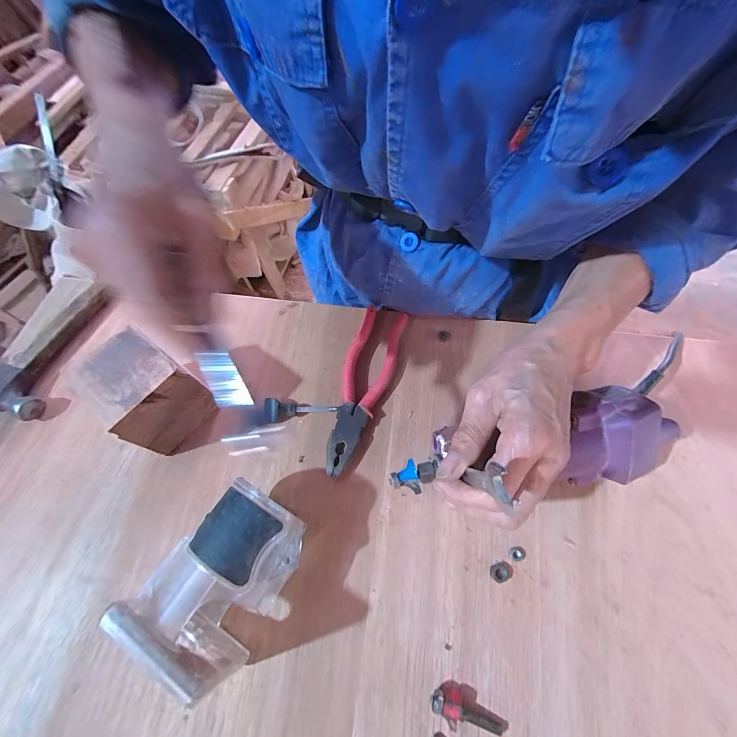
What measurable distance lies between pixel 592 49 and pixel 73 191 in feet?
5.149

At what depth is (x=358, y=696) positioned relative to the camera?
24.0 cm

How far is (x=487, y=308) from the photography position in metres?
0.354

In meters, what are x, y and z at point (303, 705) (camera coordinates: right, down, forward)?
(-0.048, 0.248, 0.240)

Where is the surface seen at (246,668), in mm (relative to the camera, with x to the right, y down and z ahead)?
(-93, 229, 249)

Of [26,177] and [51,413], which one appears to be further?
[26,177]

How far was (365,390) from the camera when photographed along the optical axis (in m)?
0.352

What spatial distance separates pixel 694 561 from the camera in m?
0.272

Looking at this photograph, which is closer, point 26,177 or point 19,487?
point 19,487

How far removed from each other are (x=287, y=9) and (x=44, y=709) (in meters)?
0.474

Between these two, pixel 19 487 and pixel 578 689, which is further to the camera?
pixel 19 487

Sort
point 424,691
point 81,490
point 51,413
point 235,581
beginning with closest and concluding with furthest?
point 235,581, point 424,691, point 81,490, point 51,413

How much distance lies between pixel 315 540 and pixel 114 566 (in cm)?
17.8

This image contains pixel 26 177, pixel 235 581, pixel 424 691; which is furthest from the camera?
pixel 26 177

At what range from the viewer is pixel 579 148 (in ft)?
0.469

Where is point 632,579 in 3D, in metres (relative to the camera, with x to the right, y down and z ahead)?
(0.216, 0.173, 0.267)

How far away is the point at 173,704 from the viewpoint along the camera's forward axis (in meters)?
0.241

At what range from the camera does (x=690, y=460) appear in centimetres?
30.3

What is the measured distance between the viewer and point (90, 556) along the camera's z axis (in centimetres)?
28.8

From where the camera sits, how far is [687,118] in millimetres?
151

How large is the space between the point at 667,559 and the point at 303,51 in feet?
1.440

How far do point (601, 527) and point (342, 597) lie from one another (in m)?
0.231

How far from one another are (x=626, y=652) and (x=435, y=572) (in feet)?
0.489
